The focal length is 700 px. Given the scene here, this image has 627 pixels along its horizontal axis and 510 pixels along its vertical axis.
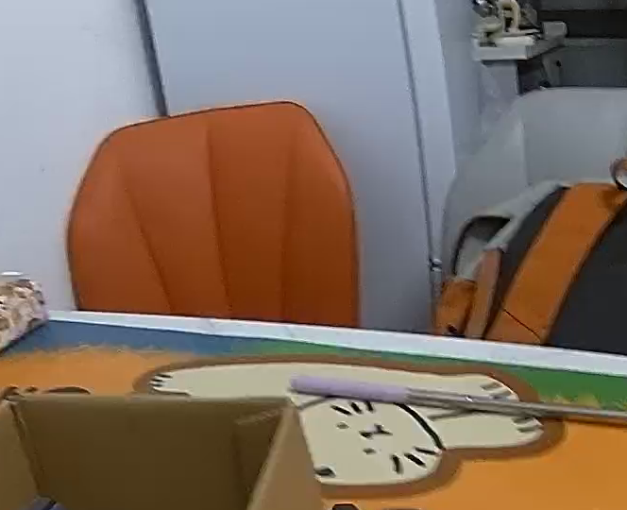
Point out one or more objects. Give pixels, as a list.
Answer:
- open cardboard box (265, 479)

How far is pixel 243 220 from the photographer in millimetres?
1136

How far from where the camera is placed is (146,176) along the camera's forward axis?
1139 mm

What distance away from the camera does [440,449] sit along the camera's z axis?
0.422 meters

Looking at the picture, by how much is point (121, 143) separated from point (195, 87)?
0.574ft

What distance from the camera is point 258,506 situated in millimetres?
232

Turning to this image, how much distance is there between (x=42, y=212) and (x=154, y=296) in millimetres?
229

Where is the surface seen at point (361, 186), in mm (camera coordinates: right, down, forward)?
(81, -114, 1177)

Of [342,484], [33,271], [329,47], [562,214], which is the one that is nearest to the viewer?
[342,484]

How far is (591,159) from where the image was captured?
0.860 metres

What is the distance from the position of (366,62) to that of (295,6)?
0.495 feet

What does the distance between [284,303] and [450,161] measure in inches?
13.85

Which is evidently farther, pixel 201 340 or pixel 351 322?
pixel 351 322

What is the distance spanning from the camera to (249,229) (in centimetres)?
113.3

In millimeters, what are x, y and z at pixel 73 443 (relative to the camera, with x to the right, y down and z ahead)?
(-117, 92, 325)

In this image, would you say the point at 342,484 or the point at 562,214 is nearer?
the point at 342,484

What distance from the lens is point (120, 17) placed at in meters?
1.199

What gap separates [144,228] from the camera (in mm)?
1131
